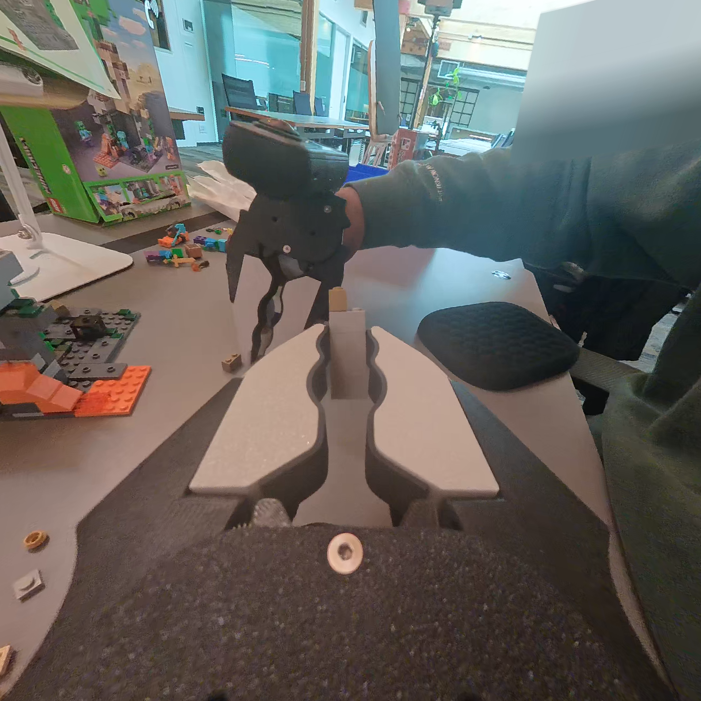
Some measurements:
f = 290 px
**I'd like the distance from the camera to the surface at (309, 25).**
403.5 centimeters

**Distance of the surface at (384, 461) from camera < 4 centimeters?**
no

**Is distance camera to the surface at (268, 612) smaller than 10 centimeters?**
yes

